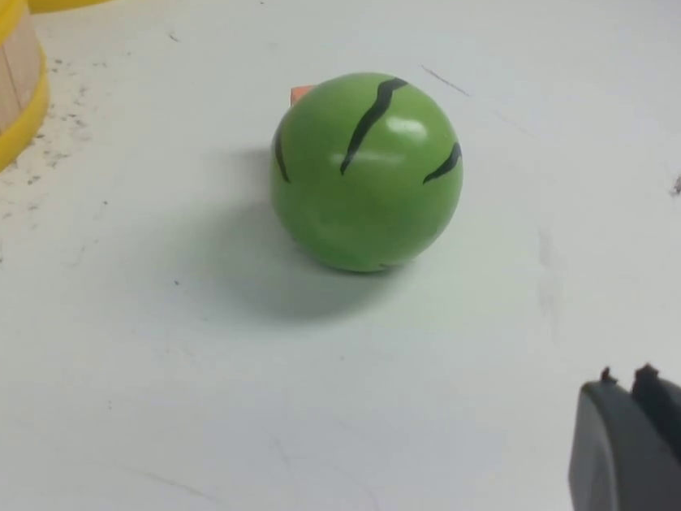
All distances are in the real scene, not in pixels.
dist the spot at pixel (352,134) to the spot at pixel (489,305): 9.0 cm
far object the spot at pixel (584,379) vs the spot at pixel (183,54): The spot at pixel (183,54)
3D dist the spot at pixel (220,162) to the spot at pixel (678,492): 29.1 cm
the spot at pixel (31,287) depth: 28.5 cm
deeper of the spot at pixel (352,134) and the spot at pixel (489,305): The spot at pixel (489,305)
